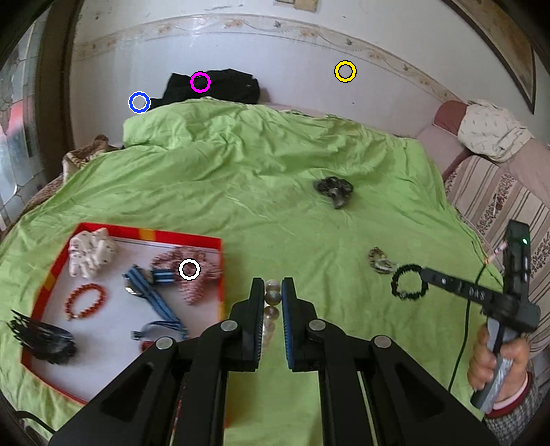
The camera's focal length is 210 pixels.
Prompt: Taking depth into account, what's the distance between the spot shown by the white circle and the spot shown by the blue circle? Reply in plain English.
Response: That's roughly 90.1 centimetres.

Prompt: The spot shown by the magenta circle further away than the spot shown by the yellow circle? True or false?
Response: False

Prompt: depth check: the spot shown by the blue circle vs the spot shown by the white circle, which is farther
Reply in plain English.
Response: The farther one is the spot shown by the blue circle.

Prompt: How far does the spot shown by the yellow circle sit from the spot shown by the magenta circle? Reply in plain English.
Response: Approximately 58.5 centimetres.

